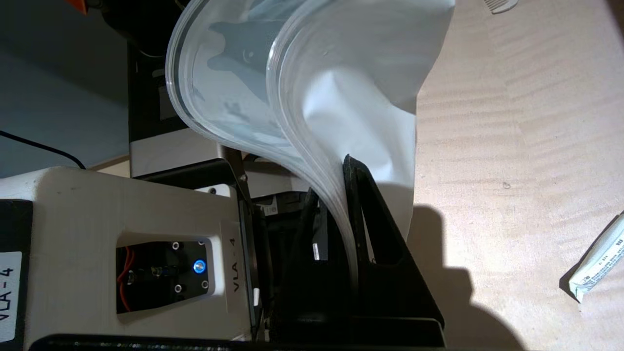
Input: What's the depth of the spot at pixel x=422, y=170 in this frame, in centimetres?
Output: 24.1 cm
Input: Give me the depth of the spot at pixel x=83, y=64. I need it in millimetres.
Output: 795 mm
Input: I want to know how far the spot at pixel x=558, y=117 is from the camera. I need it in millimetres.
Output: 221 mm
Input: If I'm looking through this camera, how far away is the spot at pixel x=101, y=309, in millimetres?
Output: 188 mm
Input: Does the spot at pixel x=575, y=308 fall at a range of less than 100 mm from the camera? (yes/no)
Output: no
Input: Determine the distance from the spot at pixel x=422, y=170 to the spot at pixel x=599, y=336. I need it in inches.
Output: 5.8 in
